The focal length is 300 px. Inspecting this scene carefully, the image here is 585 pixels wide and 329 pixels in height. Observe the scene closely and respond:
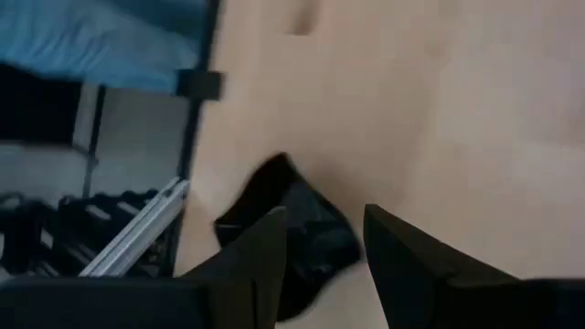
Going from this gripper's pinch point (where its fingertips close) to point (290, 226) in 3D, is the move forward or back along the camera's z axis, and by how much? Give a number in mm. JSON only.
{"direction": "forward", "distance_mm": 87}

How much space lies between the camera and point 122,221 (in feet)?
1.22

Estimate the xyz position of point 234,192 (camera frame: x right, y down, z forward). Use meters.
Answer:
(-0.051, 0.022, 0.255)

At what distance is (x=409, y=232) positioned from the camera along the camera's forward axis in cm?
8.1

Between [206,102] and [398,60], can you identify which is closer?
[398,60]

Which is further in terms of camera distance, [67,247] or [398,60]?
[67,247]

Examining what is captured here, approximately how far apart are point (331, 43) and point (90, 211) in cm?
35.6

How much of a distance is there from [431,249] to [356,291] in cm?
15.3

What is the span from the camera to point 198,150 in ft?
0.90

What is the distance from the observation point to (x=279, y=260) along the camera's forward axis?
83 millimetres

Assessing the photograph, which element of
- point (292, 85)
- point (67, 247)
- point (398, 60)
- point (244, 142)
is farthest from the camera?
point (67, 247)

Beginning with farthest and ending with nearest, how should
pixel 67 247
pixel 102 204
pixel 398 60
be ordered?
pixel 102 204, pixel 67 247, pixel 398 60

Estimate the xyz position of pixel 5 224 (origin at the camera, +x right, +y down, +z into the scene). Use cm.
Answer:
(-33.6, 6.7, 34.1)

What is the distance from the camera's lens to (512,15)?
16.3 cm

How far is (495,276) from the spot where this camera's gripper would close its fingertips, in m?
0.06

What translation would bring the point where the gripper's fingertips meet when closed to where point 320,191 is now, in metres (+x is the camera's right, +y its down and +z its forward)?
(0.009, 0.000, 0.109)

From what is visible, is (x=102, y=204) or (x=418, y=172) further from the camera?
(x=102, y=204)

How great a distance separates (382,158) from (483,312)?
0.15 meters

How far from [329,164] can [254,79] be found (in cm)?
9.6

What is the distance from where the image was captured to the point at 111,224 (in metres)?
0.36

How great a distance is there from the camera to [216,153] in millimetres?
264

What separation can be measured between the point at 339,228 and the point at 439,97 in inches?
3.99

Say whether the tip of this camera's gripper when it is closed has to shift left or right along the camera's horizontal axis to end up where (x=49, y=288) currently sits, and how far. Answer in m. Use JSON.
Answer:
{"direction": "left", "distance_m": 0.039}

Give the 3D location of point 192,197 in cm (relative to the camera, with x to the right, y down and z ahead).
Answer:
(-9.5, 2.9, 27.8)

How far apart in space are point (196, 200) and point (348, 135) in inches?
6.15

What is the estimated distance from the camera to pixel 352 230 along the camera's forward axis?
20.7 centimetres

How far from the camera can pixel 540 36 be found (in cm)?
15.7
